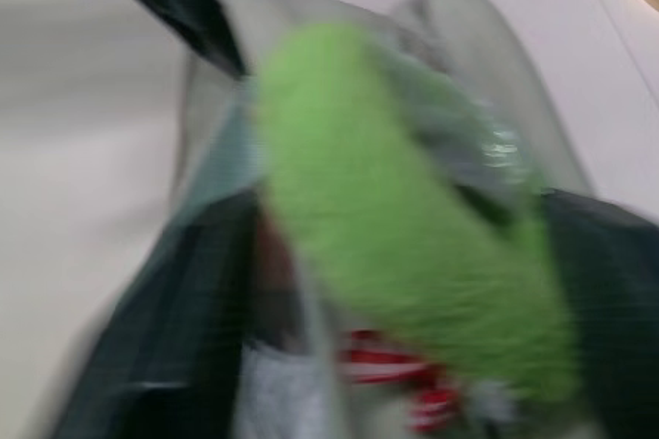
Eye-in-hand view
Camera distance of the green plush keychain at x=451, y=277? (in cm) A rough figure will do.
8cm
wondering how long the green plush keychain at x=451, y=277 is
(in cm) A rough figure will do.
7cm
